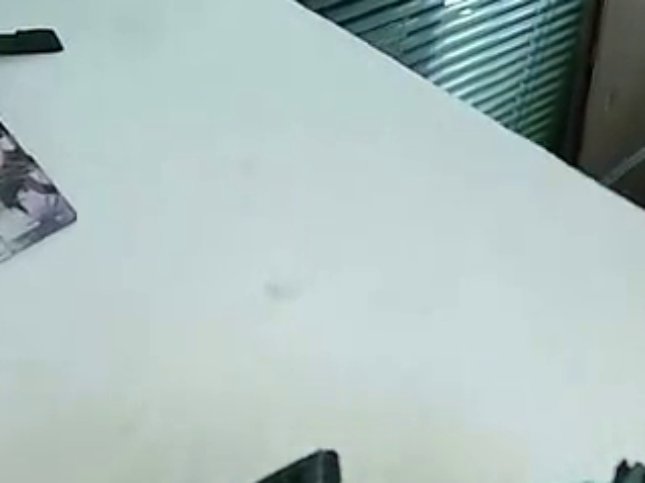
Ranking the spot at (71,201) and the spot at (508,348) by depth, the farther comes out as the spot at (71,201).
The distance between the camera and the spot at (573,449) comes out to 399 mm.
In the real scene, the spot at (508,348) and the spot at (71,201) are separated by 252 mm, point to point.
Comparing the spot at (494,219) with the spot at (180,336), the nearer to the camera is the spot at (180,336).
The distance between the camera and the spot at (49,389) comes out to 414 mm.
The camera depth at the spot at (108,395) is 413 mm.
The distance of the spot at (494,219) from the spot at (573,449) is about 167 mm.
